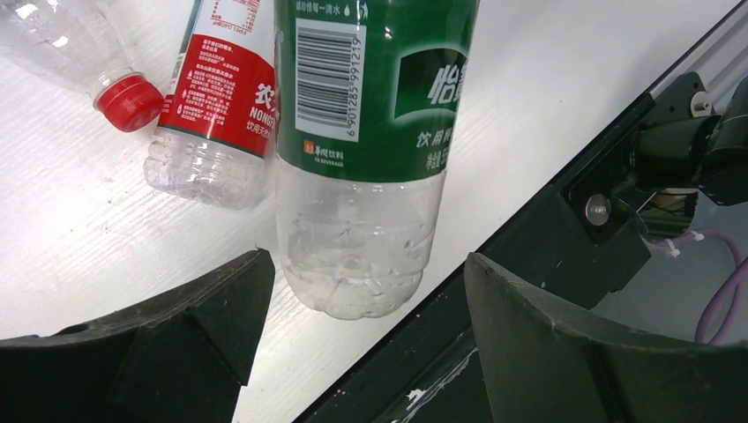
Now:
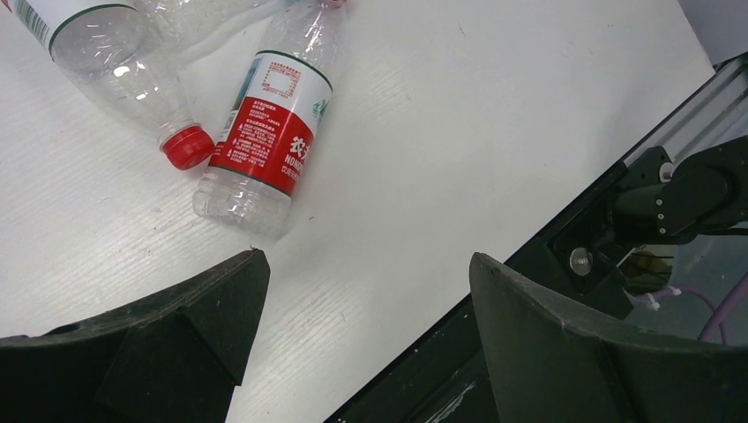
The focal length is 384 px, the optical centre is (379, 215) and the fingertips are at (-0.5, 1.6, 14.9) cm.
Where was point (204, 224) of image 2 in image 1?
[166, 193]
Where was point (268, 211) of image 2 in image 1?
[236, 178]
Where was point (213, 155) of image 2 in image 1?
[162, 112]
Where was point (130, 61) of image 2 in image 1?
out of view
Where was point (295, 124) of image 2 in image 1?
[259, 68]
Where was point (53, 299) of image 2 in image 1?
[1, 289]
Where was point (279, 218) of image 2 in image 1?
[251, 184]
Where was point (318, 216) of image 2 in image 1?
[299, 175]
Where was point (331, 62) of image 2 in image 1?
out of view
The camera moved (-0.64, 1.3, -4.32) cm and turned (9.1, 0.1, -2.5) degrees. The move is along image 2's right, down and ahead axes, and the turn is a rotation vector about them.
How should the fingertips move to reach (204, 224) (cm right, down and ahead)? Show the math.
Same point in image 1: (166, 193)
Lens distortion: small
With the camera's turn undone = (166, 193) rotated by (-9.1, -0.1, 2.5) degrees = (165, 245)
Parallax in x = 165 - 204 = -39 px
Pixels from centre = 165 - 379 = -214 px
Depth = (focal length * move right - pixels from centre * move ahead) / parallax = (384 * (-0.64) - (-214) * (-4.32)) / (-39) = (-245.76 - 924.48) / (-39) = -1170.24 / (-39) = 30.0 cm
Right of the camera = (x - centre x) * depth / focal length = (204 - 379) * 30.0 / 384 = -13.7 cm
Down from the camera = (y - centre y) * depth / focal length = (224 - 215) * 30.0 / 384 = 0.7 cm
Offset = (right, down, depth) - fingertips = (-13.7, 0.7, 30.0) - (-0.5, 1.6, 14.9) = (-13.2, -0.9, 15.1) cm
Would closing now pinch that exact spot? no
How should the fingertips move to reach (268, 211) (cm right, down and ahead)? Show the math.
Same point in image 1: (236, 178)
Lens distortion: small
With the camera's turn undone = (236, 178) rotated by (-9.1, -0.1, 2.5) degrees = (236, 233)
Parallax in x = 236 - 268 = -32 px
Pixels from centre = 236 - 379 = -143 px
Depth = (focal length * move right - pixels from centre * move ahead) / parallax = (384 * (-0.64) - (-143) * (-4.32)) / (-32) = (-245.76 - 617.76) / (-32) = -863.52 / (-32) = 27.0 cm
Right of the camera = (x - centre x) * depth / focal length = (268 - 379) * 27.0 / 384 = -7.8 cm
Down from the camera = (y - centre y) * depth / focal length = (211 - 215) * 27.0 / 384 = -0.3 cm
Offset = (right, down, depth) - fingertips = (-7.8, -0.3, 27.0) - (-0.5, 1.6, 14.9) = (-7.3, -1.9, 12.1) cm
Would closing now pinch that exact spot? no
